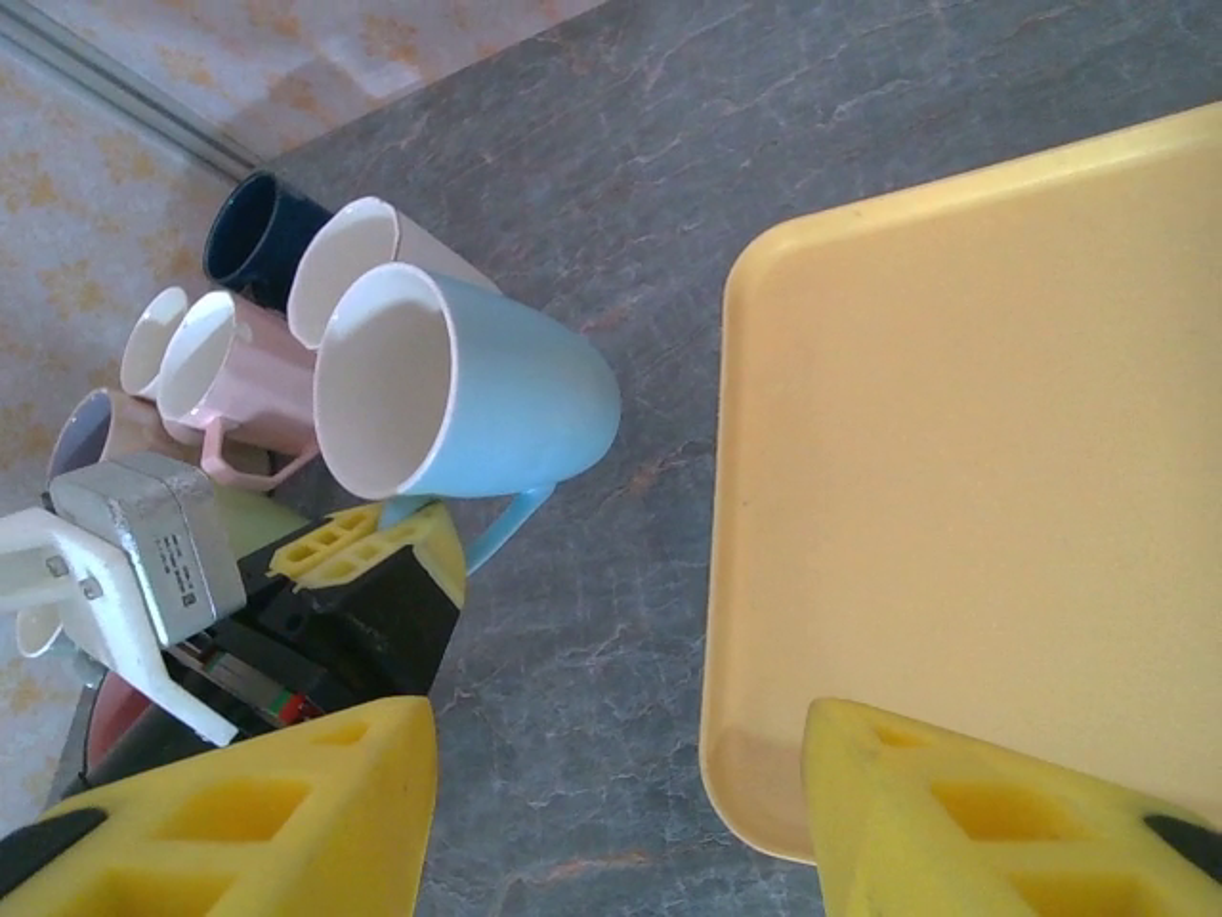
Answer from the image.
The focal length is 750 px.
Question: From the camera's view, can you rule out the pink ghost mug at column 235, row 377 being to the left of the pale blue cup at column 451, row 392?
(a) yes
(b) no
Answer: b

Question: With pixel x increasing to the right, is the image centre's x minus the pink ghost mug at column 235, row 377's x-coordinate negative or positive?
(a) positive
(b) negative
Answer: a

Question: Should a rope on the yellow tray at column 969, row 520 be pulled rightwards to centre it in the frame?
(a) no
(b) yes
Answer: a

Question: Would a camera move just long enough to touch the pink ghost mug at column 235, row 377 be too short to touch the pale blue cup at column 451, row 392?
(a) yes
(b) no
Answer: b

